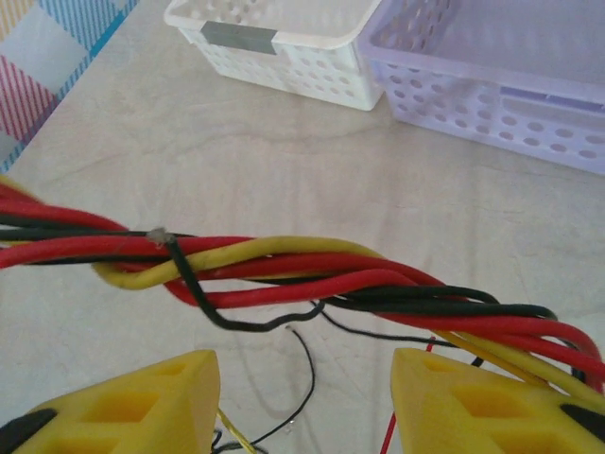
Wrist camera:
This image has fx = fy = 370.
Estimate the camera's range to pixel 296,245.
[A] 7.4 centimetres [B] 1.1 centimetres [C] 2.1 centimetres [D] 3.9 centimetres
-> [A] 7.4 centimetres
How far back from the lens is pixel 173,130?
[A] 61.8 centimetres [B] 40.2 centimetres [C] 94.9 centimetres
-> [B] 40.2 centimetres
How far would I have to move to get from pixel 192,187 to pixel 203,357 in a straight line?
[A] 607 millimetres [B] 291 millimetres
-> [B] 291 millimetres
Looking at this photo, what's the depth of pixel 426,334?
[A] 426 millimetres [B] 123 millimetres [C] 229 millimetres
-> [C] 229 millimetres
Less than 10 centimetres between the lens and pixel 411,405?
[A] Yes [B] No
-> [A] Yes
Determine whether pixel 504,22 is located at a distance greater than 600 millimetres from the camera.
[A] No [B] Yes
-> [A] No
